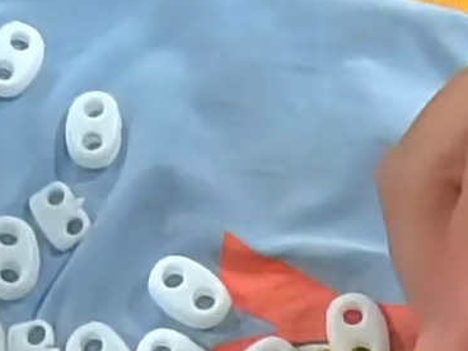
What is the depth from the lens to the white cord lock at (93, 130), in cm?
22.1
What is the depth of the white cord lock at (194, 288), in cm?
20.6
